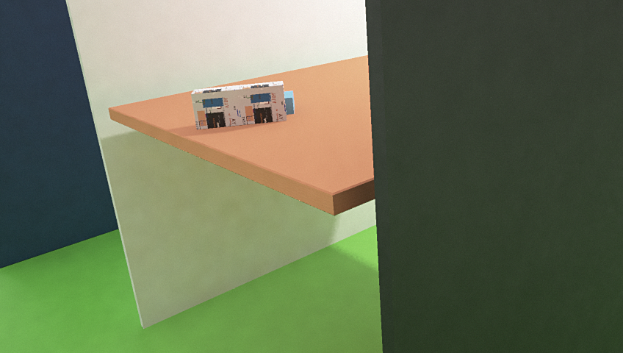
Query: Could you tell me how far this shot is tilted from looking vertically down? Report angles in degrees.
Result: 70 degrees
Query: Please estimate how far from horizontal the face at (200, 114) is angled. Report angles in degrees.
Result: 90 degrees
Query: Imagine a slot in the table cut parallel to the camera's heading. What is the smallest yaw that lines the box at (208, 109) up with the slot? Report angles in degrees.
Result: 88 degrees
